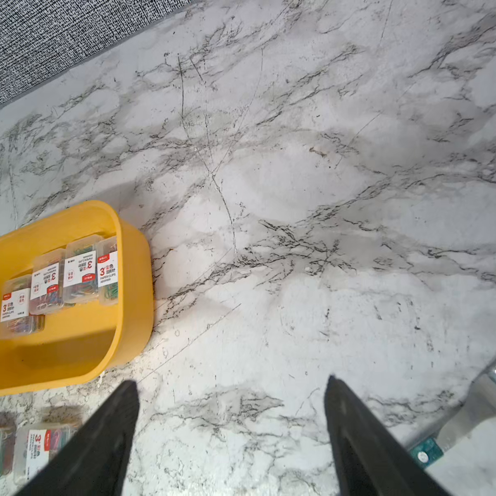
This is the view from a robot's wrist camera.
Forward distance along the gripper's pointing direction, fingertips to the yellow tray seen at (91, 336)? Around 7.1 inches forward.
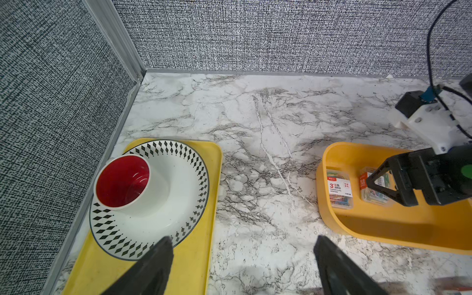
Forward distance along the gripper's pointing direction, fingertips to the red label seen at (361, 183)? Around 8.2 inches forward.
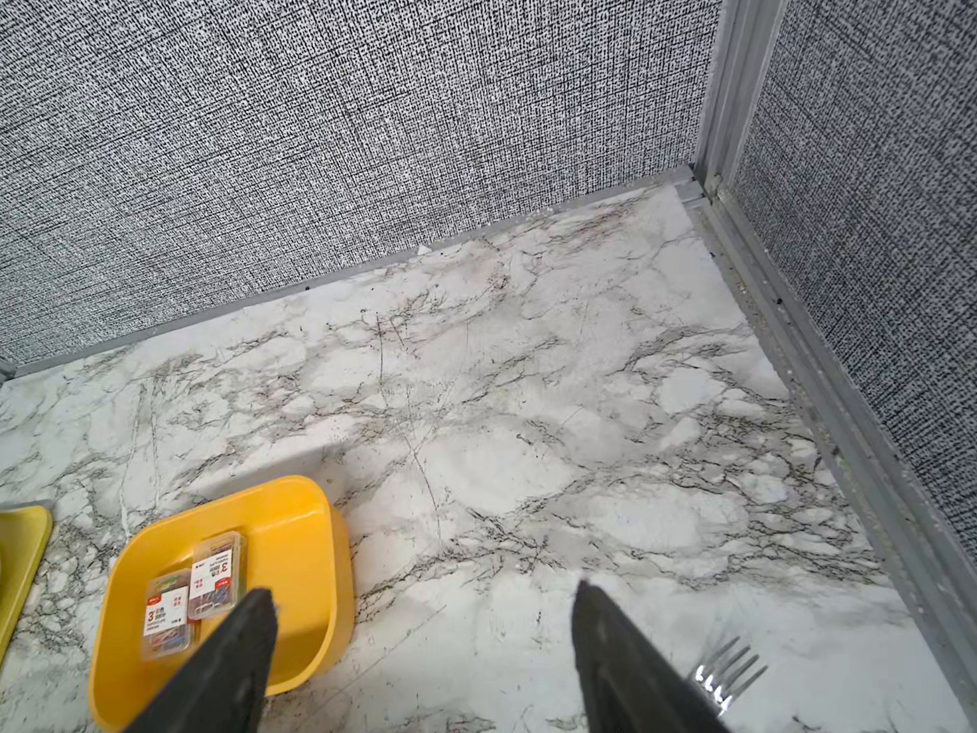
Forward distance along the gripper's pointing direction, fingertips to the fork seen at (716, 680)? Around 5.2 inches forward.
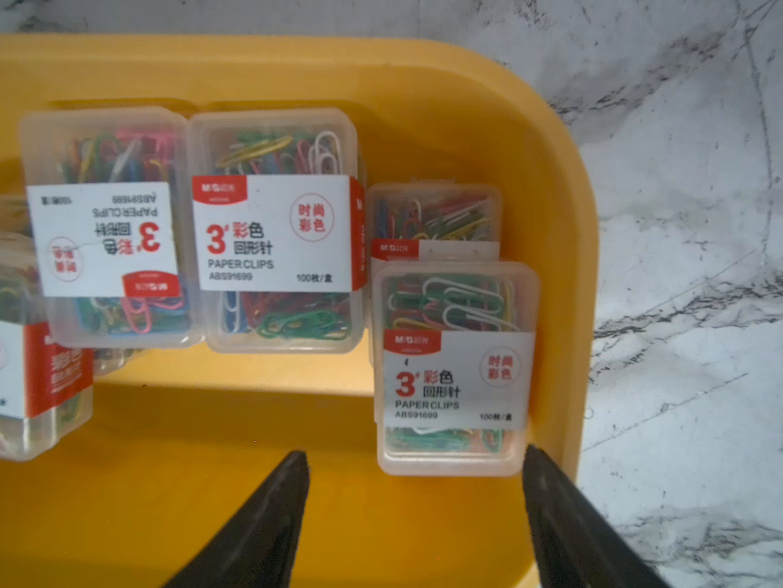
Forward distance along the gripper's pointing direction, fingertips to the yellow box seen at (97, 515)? Around 0.7 inches forward.
